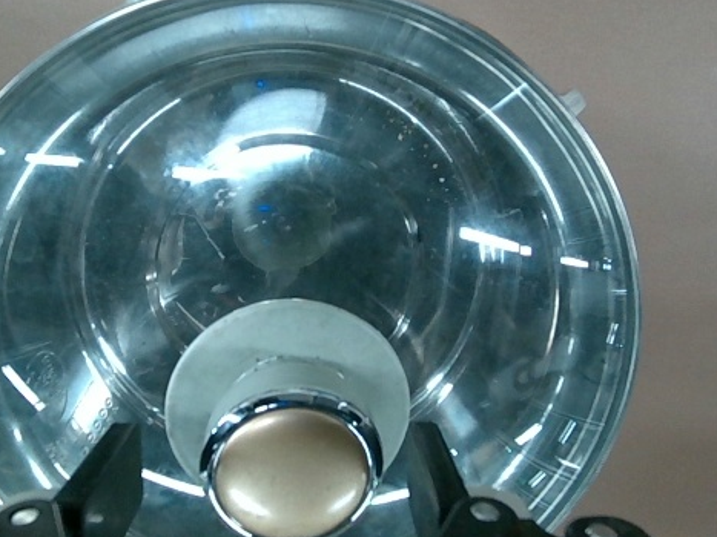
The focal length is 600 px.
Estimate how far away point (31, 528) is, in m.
0.106
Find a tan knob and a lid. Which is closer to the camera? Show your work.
Tan knob: pixel (292, 479), depth: about 14.4 cm
Lid: pixel (231, 146), depth: about 23.1 cm
Compare the depths: 14.4 < 23.1
Closer: tan knob
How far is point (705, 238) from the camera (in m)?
0.348
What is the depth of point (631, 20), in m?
0.317
